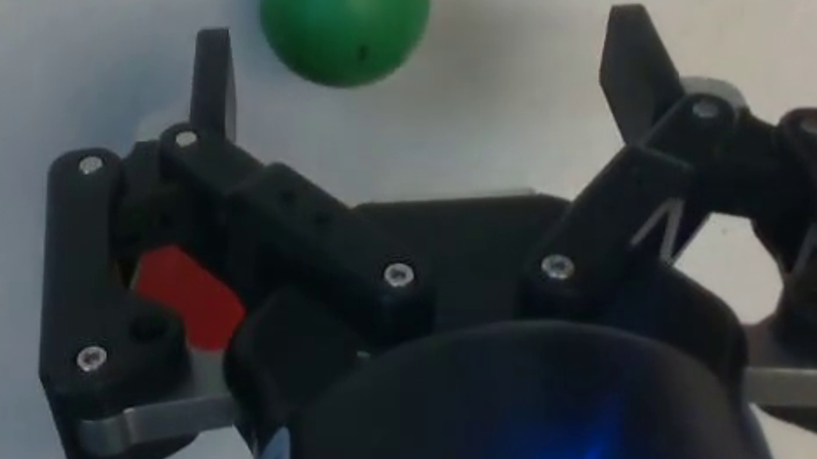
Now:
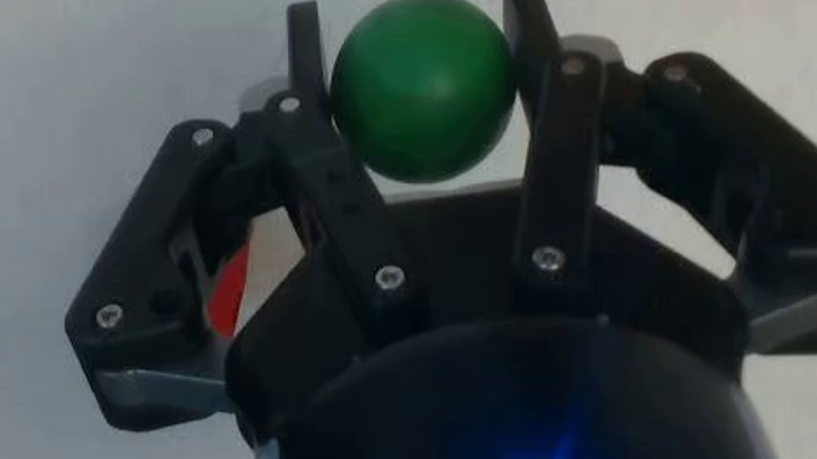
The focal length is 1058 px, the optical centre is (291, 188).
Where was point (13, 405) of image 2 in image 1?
out of view
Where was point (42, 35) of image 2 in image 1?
out of view
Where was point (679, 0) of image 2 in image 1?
out of view
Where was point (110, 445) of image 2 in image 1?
out of view
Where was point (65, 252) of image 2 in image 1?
[12, 243]
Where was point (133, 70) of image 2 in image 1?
out of view
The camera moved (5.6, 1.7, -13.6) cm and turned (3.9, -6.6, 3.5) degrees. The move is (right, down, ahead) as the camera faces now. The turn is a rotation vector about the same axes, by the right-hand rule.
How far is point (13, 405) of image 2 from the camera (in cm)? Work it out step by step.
Match in image 1: out of view, so can't triangulate
Estimated depth ~ 55.4 cm
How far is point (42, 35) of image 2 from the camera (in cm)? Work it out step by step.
Match in image 1: out of view, so can't triangulate
Estimated depth ~ 42.8 cm
